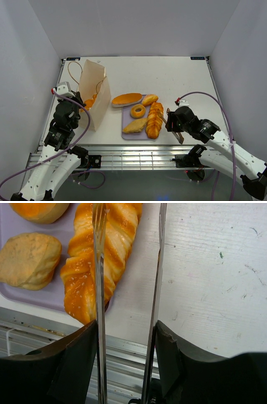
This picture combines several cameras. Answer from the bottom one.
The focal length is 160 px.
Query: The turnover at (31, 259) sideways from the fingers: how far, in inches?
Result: left: 5.0 in
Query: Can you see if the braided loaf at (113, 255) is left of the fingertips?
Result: yes
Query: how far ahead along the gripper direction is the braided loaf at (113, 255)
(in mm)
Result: 84 mm
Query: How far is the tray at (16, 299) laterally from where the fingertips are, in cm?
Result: left: 21.0 cm
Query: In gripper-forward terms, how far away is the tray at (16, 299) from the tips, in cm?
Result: 11.4 cm
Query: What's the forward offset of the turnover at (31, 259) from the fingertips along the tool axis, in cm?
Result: 9.8 cm
